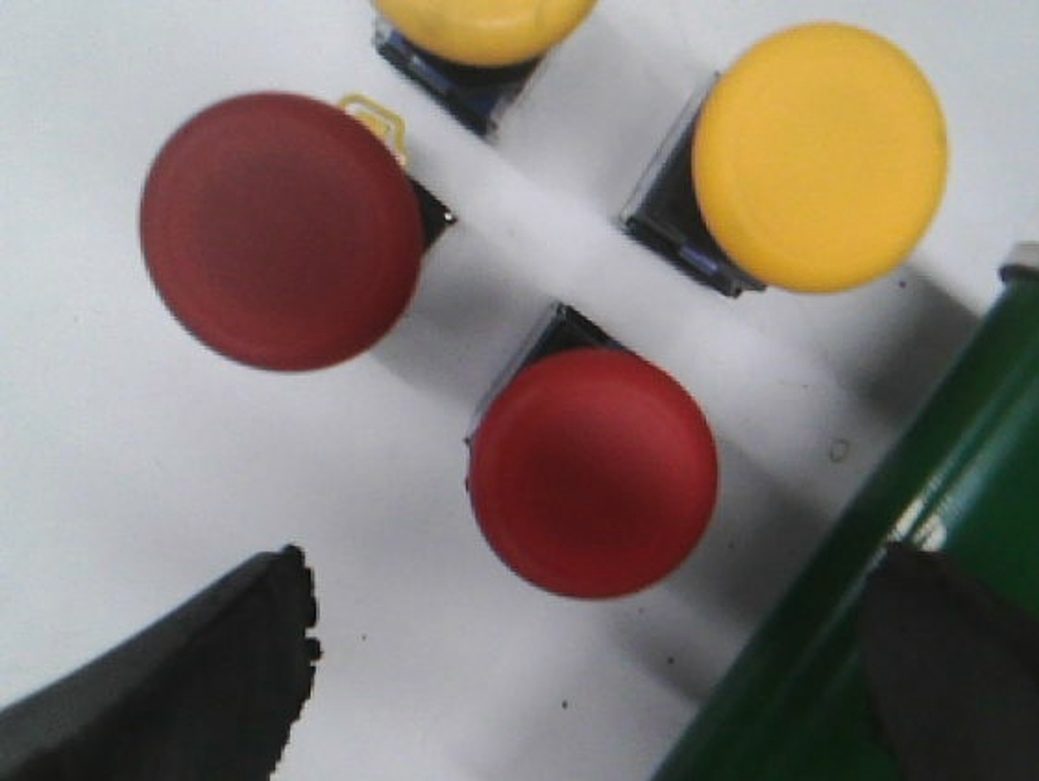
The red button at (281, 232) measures 38 mm across.
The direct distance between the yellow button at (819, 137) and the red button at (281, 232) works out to 79 mm.
